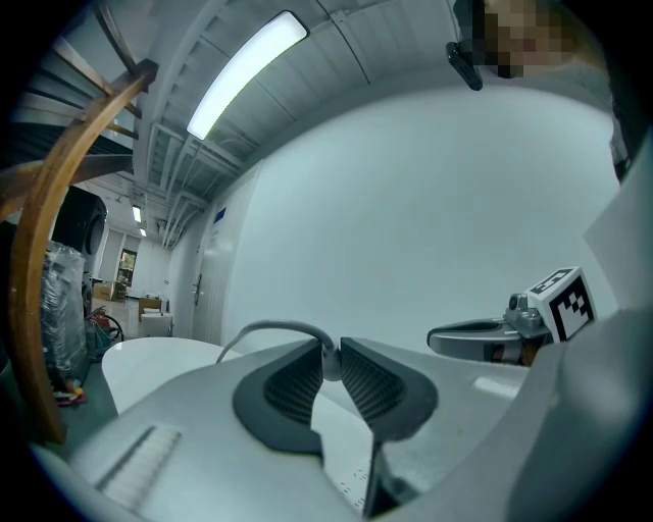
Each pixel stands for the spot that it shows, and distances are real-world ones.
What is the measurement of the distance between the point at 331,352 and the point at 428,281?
362 millimetres

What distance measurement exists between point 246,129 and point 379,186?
155.3cm

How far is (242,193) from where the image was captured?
3.796ft

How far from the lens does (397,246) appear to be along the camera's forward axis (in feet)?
1.385

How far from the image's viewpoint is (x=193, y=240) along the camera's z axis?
1903mm

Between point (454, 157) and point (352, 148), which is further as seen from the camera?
point (352, 148)

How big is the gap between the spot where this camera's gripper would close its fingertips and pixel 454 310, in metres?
0.368

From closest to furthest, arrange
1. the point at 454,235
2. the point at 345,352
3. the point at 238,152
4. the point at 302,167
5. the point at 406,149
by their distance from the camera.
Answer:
the point at 345,352
the point at 454,235
the point at 406,149
the point at 302,167
the point at 238,152

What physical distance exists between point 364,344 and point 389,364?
0.108 ft

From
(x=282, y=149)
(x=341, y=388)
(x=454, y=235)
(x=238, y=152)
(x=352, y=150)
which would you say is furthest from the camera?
(x=238, y=152)

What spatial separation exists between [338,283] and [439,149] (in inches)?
23.48

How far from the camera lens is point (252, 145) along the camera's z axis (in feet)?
4.298

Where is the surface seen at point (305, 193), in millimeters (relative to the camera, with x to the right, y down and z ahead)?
(-107, -323, 690)

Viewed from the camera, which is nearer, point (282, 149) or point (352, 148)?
point (352, 148)

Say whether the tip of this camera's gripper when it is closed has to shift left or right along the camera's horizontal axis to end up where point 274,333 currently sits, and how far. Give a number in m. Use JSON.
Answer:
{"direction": "left", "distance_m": 0.231}

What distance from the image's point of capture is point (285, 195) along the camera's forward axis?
77.9 centimetres

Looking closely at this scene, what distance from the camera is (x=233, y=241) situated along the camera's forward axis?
1005mm

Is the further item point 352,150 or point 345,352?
point 352,150

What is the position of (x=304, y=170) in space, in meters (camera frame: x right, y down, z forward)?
(-0.126, -0.483, 0.746)

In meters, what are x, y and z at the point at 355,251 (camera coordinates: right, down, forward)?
(0.088, -0.032, 0.489)

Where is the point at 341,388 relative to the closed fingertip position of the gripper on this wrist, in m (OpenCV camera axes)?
(0.033, 0.346, 0.288)

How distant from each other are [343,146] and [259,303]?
85.8 cm

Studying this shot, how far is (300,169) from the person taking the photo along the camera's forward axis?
768mm

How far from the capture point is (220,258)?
1.076 metres

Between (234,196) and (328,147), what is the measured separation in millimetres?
1056

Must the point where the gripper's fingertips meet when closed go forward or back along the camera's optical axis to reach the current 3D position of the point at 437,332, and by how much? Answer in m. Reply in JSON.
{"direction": "forward", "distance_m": 0.047}

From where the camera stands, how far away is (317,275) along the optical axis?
1.788 ft
